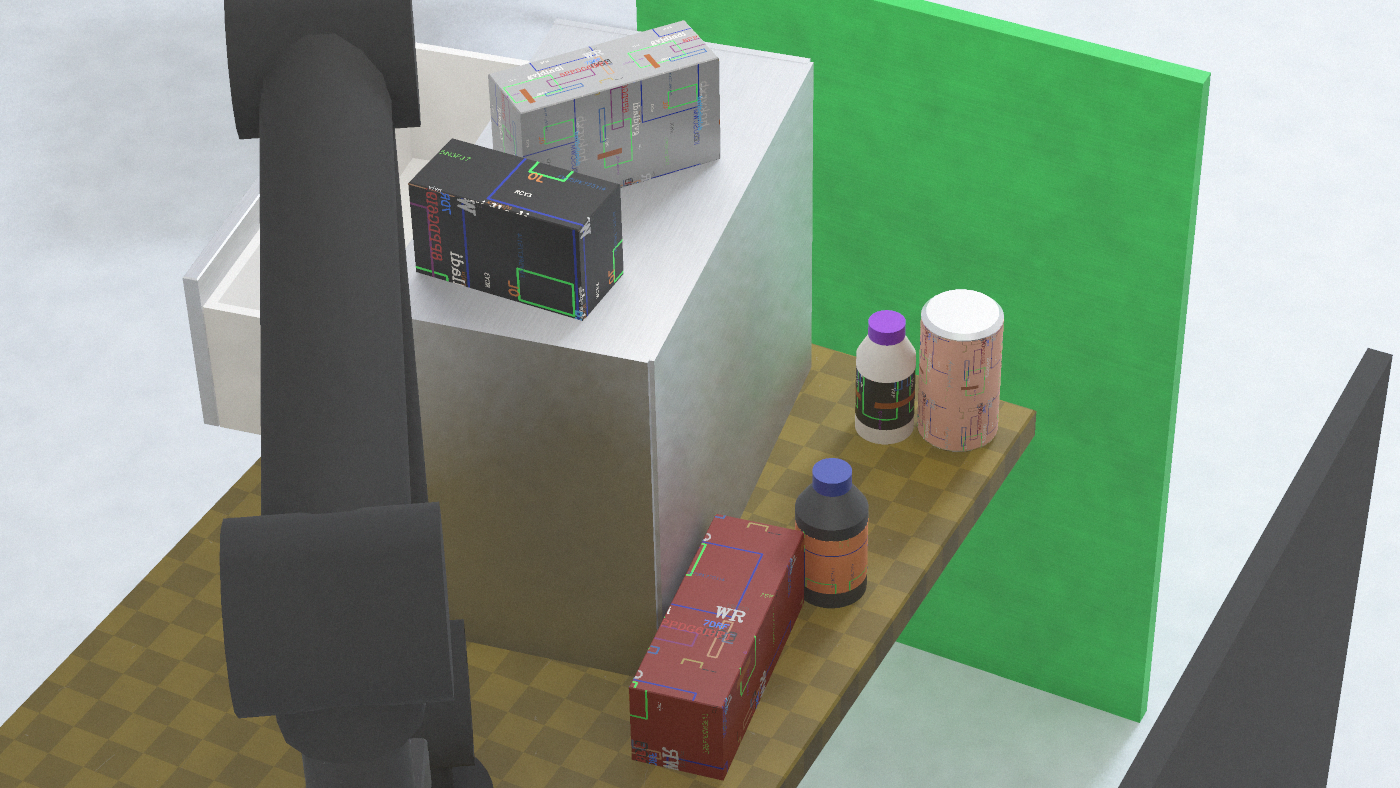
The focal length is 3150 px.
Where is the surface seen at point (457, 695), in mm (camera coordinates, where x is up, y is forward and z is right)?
(-203, 2120, -163)

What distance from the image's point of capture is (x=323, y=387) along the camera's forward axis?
1647 millimetres

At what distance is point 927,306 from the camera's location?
2.518 metres

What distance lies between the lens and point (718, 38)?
2.987 metres

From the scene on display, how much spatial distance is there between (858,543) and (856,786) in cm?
84.3

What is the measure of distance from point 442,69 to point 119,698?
57.8 cm

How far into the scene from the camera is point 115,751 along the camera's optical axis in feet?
7.595

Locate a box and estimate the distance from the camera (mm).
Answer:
[517,228], 2186 mm

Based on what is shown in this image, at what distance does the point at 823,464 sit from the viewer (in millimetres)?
2378

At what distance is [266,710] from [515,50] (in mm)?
2770

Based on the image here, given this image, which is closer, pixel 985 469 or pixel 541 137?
pixel 541 137

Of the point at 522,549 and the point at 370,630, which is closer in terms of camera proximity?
the point at 370,630

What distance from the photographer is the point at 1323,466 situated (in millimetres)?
2316

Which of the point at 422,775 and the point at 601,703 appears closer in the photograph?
the point at 422,775

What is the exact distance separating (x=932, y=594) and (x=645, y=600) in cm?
101.0

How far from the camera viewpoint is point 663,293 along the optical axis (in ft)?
7.331

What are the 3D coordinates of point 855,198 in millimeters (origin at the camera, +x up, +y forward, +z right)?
(187, 3021, 149)

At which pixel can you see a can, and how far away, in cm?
(960,370), 250.8 cm

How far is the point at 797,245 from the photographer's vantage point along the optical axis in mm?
2526
